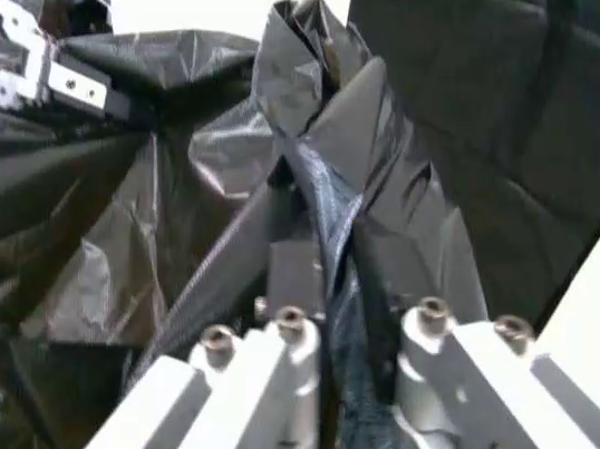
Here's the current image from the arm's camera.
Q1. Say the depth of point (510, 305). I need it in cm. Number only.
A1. 39.8

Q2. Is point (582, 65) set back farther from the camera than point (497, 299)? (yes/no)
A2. no

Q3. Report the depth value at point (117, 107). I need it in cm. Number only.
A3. 20.5

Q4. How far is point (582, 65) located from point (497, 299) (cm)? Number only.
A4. 19.2

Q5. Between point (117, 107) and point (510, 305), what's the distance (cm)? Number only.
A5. 40.5

